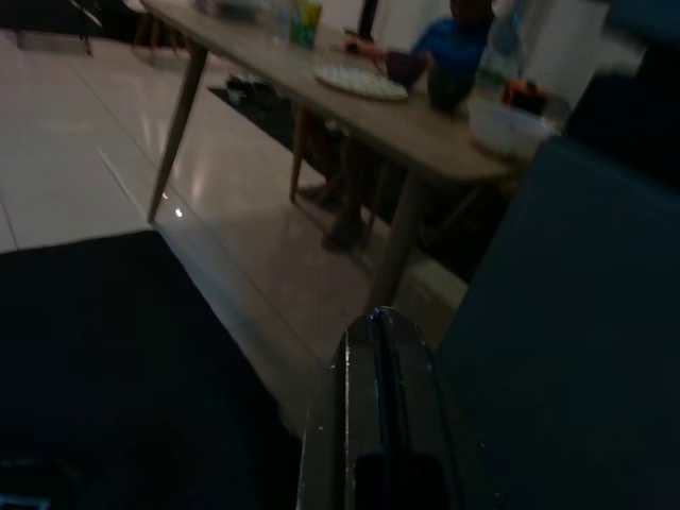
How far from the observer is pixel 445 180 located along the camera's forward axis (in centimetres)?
55.5

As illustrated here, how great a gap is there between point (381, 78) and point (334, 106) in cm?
24.3

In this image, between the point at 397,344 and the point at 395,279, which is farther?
the point at 395,279

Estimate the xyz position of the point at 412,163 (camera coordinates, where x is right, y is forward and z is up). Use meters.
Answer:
(0.102, 0.589, 0.116)

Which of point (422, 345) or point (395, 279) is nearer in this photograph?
point (422, 345)

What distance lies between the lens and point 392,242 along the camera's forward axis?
73.0cm

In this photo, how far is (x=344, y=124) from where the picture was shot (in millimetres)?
672

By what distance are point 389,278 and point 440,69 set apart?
409mm

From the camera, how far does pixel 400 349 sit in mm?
87

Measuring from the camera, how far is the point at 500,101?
82.2 cm

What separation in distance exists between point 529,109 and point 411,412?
805mm

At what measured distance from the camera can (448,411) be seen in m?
0.075

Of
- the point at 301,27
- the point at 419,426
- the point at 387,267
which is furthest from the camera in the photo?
the point at 301,27

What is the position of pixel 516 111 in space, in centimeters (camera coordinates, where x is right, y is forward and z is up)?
(31.0, 74.1, 23.7)

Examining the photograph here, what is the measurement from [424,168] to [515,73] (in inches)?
16.28

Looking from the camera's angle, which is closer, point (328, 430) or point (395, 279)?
point (328, 430)

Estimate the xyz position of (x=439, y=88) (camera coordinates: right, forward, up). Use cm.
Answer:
(19.0, 80.8, 30.0)

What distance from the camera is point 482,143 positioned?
69.4 cm

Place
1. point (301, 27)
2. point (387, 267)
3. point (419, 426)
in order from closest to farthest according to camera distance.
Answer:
point (419, 426) → point (387, 267) → point (301, 27)

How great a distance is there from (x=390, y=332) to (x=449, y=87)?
31.42 inches

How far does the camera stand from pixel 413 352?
0.285ft

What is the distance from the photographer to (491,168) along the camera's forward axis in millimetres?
605
